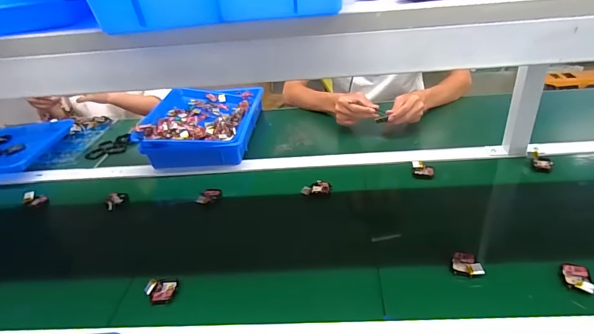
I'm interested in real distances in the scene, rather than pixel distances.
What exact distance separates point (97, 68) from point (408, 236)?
3.082ft

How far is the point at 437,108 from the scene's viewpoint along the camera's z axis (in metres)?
1.050

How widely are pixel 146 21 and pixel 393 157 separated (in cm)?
64.0

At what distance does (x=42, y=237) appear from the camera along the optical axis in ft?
3.156

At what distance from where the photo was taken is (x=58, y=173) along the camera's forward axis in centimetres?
93.1

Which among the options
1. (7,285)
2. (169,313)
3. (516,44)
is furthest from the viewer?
(7,285)

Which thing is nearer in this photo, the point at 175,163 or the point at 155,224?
the point at 175,163

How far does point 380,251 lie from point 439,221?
0.717ft

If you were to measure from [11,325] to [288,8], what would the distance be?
858 mm

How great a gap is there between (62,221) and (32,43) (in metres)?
0.814

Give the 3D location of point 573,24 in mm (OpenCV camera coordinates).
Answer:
(229, -118, 295)

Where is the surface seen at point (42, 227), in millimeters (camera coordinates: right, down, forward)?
(-621, 147, 960)

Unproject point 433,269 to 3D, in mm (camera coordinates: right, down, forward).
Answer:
(217, 161, 584)

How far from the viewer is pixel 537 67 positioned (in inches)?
27.02

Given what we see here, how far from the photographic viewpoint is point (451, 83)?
101.5cm

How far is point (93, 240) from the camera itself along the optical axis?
106.6cm

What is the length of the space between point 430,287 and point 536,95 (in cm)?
45.1

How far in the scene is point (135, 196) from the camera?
112.7 centimetres

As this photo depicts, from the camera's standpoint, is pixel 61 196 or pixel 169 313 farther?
pixel 61 196

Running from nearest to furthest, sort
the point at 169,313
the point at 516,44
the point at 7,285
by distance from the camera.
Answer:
the point at 516,44 → the point at 169,313 → the point at 7,285

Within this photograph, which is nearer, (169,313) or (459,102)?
(169,313)

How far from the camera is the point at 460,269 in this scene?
573 millimetres

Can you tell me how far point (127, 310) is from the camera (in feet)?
1.934
